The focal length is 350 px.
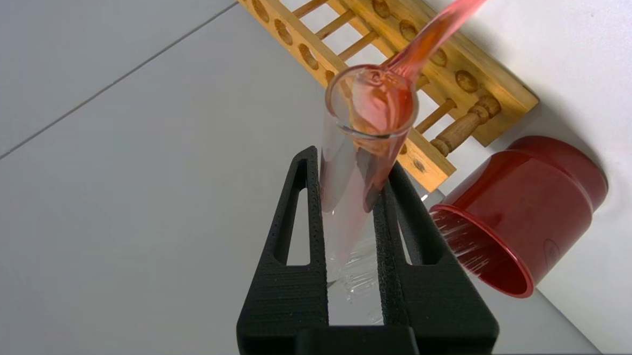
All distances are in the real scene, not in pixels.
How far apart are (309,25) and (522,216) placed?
1.056 ft

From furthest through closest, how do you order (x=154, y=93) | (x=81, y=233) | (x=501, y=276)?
(x=154, y=93), (x=81, y=233), (x=501, y=276)

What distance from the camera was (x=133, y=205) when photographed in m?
0.427

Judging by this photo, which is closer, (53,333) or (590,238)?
(590,238)

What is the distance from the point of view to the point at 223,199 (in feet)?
1.413

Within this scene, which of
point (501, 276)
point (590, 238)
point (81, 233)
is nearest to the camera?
point (501, 276)

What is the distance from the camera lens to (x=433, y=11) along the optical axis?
24.5cm

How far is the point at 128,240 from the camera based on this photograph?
41.6 cm

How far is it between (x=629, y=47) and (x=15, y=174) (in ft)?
1.976

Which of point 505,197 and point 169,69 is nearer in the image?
point 505,197

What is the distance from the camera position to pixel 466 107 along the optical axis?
26.8cm

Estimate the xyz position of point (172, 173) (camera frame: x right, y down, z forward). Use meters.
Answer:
(-0.183, -0.006, 0.440)

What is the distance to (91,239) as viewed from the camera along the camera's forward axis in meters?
0.415

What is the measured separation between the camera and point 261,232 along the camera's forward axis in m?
0.420

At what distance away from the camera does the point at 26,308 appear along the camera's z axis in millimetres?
393

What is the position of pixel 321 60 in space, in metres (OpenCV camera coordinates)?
(0.004, -0.081, 0.238)

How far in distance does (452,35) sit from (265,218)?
285 millimetres

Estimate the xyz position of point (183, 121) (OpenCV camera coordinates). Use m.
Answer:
(-0.178, -0.075, 0.460)

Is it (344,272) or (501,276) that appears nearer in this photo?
(501,276)

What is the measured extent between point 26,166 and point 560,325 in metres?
0.676

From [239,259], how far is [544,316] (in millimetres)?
357

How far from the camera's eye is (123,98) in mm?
468

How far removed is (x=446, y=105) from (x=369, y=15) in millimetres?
98
